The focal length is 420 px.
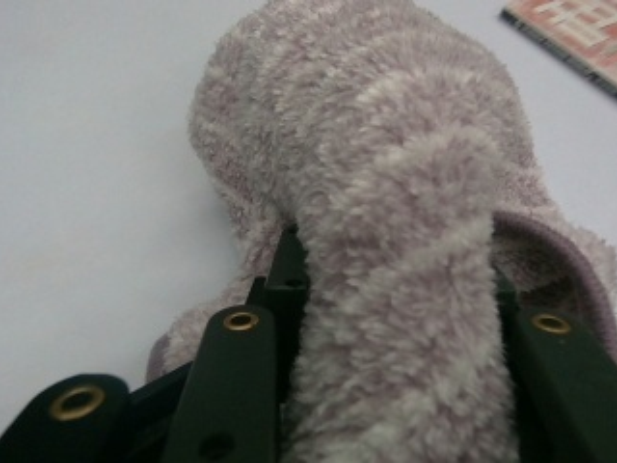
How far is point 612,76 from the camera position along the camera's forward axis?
18.5cm

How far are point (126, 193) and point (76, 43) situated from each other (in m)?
0.122

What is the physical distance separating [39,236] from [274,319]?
130 mm

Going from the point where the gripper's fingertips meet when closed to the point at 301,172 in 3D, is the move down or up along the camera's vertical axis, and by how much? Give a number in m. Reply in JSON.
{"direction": "up", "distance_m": 0.019}

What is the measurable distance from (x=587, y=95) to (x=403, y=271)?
18.5cm

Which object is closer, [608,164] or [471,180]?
[471,180]

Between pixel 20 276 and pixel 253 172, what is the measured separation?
0.103m

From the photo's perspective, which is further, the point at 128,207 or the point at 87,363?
the point at 128,207

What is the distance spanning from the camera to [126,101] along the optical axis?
0.204 metres

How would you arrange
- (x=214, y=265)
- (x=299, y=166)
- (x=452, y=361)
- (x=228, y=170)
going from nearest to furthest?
(x=452, y=361)
(x=299, y=166)
(x=228, y=170)
(x=214, y=265)

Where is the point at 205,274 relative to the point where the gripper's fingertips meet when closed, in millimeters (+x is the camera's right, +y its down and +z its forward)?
(-51, 7, 35)

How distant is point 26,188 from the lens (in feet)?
0.576

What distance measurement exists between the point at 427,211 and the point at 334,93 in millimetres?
32

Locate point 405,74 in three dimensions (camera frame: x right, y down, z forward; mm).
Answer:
(19, -31, 80)

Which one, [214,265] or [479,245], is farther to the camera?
[214,265]

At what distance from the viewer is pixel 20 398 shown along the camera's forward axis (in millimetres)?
127

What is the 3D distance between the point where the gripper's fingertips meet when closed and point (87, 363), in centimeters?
9.2

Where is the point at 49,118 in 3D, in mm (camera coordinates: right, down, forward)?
(-120, -52, 200)

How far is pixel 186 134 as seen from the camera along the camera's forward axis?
0.189m

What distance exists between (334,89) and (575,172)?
13.1cm

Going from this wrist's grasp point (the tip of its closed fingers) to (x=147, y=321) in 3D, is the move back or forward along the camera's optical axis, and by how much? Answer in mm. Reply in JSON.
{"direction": "forward", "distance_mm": 26}

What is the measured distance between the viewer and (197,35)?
0.767 feet

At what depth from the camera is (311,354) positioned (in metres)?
0.069

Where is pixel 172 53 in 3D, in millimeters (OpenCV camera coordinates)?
(-72, -95, 225)

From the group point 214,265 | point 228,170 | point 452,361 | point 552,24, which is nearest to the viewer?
point 452,361

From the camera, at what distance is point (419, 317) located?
0.204 ft

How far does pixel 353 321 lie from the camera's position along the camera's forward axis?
0.214 ft
